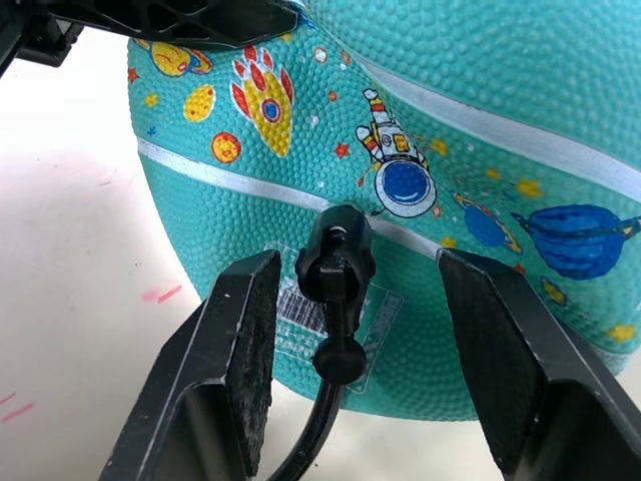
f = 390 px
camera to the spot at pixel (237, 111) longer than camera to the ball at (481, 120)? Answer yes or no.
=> Yes.
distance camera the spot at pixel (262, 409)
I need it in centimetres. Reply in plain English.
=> The spot at pixel (262, 409) has a depth from the camera of 8.0 cm.
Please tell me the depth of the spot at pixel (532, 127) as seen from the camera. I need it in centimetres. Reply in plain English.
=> Relative to the camera, the spot at pixel (532, 127) sits at a depth of 6.8 cm.
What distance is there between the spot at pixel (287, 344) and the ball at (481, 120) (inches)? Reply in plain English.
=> The estimated distance from the ball at (481, 120) to the spot at pixel (287, 344) is 3.4 in.
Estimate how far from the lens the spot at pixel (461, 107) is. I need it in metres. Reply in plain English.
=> Measured from the camera, the spot at pixel (461, 107) is 0.071 m away.
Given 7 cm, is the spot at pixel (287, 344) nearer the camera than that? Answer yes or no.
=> No.
